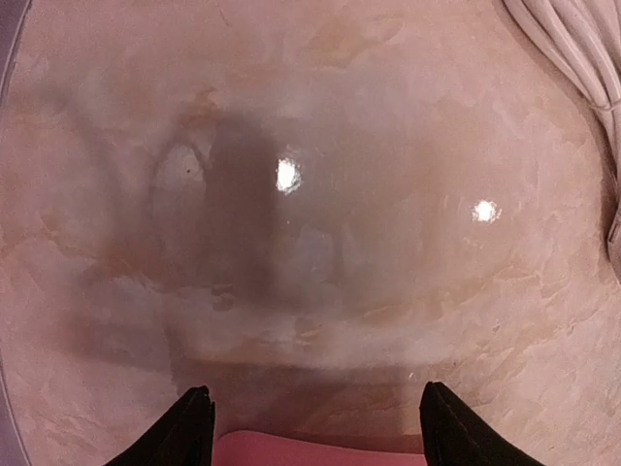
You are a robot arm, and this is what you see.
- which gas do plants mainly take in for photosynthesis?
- Carbon dioxide
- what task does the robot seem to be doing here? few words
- Unclear, maybe handling the object between its fingers
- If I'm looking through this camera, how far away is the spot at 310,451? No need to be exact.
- About 11 cm.
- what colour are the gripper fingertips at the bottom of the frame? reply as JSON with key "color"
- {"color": "black"}
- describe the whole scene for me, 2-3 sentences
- The camera looks down on a glossy, marbled beige-pink surface with two bright light reflections and some soft shadows. Two dark gripper fingertips poke in from the bottom edge, with a smooth pinkish-red object between them. A pale bundle that looks like cables or folded strips is at the upper right, and a greyish-purple edge runs down the left side.
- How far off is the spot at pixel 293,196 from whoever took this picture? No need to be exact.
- About 10 cm.
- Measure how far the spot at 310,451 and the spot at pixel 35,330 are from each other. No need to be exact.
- About 11 cm.
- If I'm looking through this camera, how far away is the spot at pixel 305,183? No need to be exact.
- About 10 cm.
